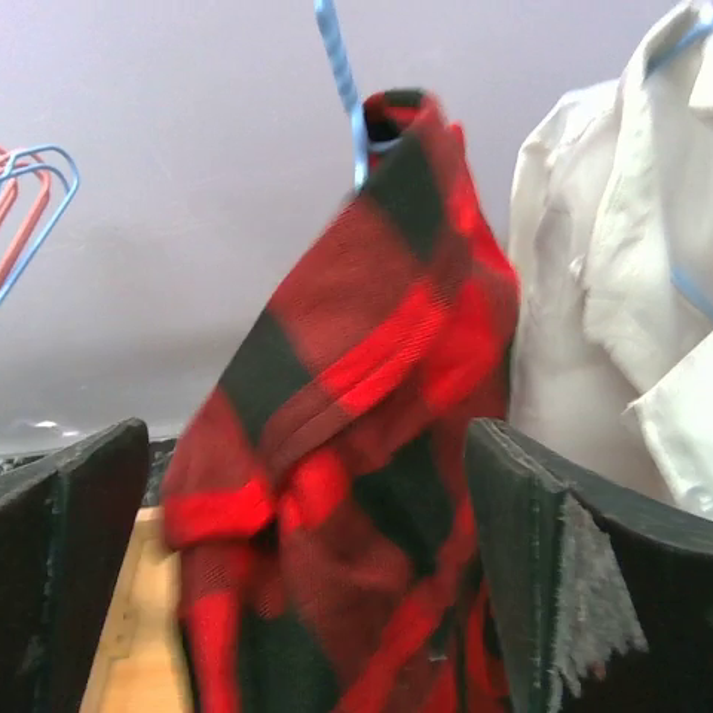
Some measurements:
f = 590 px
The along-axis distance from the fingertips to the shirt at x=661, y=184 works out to 13.6 cm.
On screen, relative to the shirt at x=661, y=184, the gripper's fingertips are lower.
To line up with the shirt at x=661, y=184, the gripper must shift right.
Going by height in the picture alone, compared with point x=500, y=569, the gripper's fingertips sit higher.
